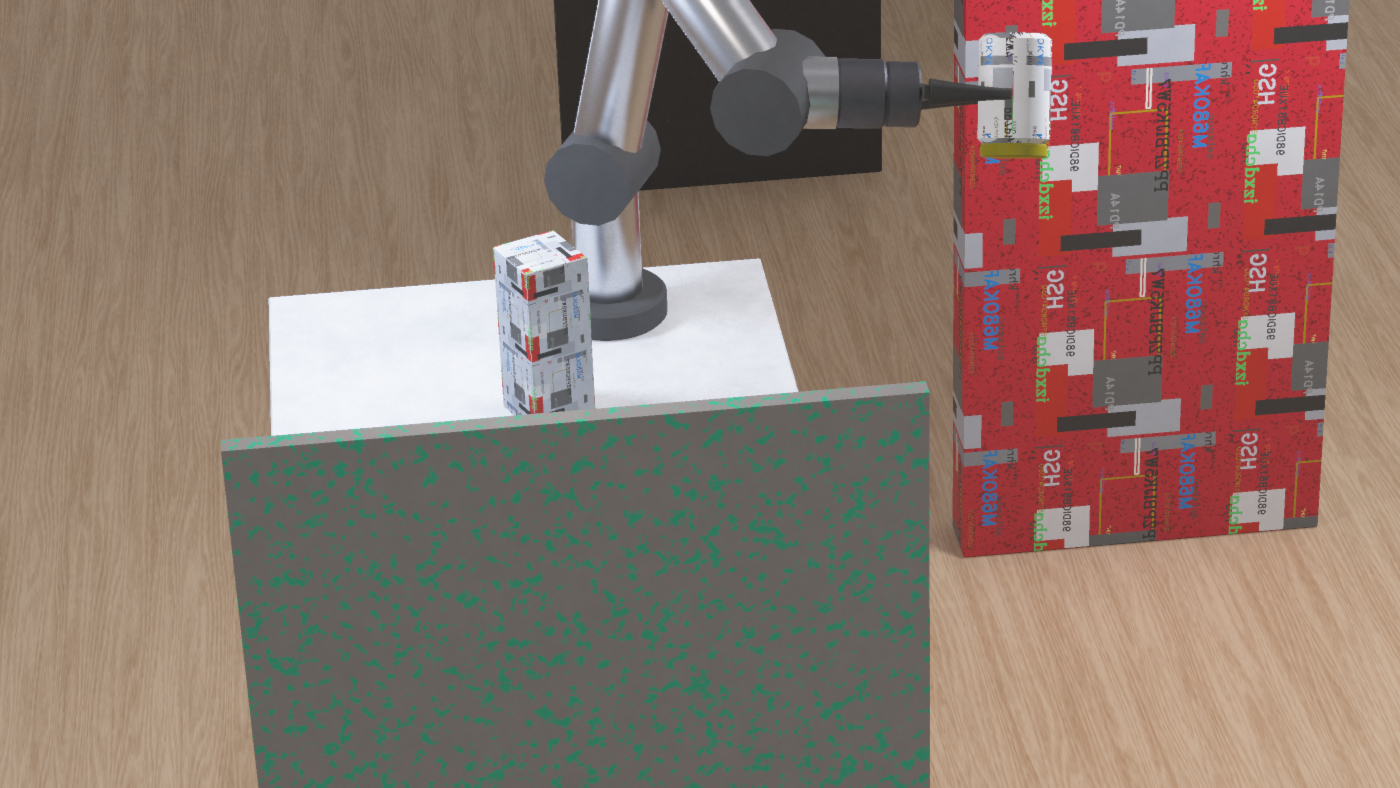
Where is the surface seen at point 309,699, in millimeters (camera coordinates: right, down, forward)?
(-344, 269, 3142)

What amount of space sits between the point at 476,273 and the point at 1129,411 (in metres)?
1.380

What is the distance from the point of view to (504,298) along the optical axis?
152.66 inches

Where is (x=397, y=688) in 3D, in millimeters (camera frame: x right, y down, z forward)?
(-267, 260, 3147)

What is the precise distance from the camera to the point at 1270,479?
16.918 feet

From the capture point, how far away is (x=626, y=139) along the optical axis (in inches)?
157.30

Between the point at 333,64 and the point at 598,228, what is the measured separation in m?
2.846

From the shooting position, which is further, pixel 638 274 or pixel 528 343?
pixel 638 274

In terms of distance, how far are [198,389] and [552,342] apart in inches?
76.08

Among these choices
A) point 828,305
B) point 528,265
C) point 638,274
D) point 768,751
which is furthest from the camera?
point 828,305

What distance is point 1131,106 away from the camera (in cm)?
484.4

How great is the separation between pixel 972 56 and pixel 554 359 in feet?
3.698

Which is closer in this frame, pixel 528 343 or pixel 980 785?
pixel 528 343

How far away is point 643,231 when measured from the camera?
6.130 meters

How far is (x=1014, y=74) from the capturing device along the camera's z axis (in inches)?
150.19

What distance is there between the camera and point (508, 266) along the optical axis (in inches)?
151.34

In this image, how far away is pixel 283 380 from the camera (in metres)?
4.033
